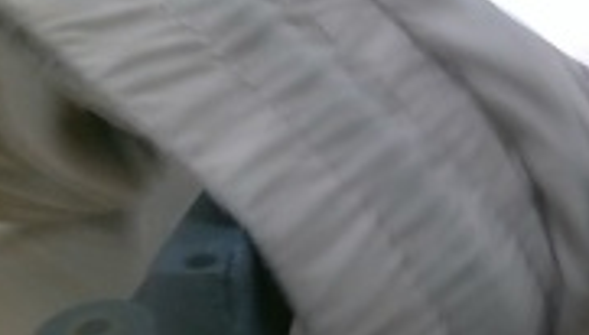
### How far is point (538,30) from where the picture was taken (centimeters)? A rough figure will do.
Maybe 35cm.

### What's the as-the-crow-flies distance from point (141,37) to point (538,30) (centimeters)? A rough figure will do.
About 30cm, straight-line.

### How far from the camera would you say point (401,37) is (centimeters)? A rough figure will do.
10cm.

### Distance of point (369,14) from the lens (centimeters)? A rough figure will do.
That's 11cm.

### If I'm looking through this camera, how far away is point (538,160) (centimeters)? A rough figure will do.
Its depth is about 10cm.

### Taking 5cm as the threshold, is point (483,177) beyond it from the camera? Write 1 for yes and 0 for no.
1

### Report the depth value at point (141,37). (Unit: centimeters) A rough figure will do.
About 9cm from the camera.

